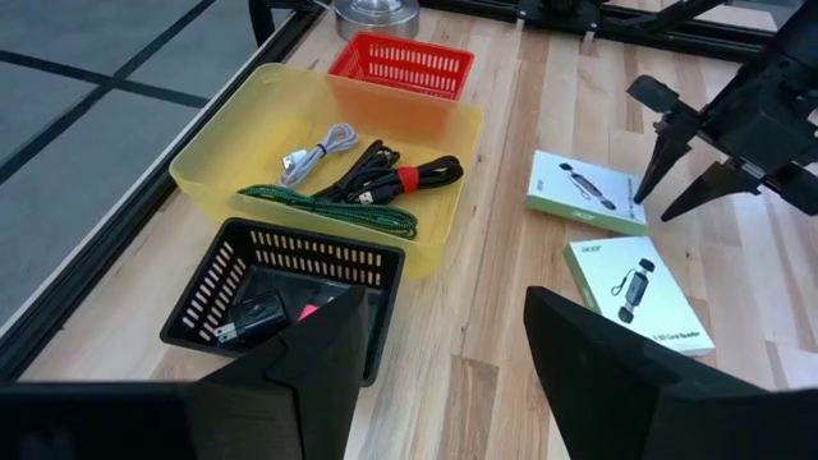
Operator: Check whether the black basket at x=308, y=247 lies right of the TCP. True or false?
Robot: false
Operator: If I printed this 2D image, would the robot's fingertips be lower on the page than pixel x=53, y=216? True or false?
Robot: True.
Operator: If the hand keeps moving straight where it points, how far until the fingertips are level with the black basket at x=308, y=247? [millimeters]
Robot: 225 millimeters in the pointing direction.
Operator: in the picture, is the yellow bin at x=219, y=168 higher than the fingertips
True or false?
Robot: True.
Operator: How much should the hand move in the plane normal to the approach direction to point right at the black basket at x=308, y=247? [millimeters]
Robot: You'd move 97 millimeters to the left and 73 millimeters down.
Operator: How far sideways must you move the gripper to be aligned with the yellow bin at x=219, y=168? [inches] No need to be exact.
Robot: From here, 8 inches to the left.
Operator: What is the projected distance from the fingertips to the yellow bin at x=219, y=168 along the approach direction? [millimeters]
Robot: 317 millimeters.
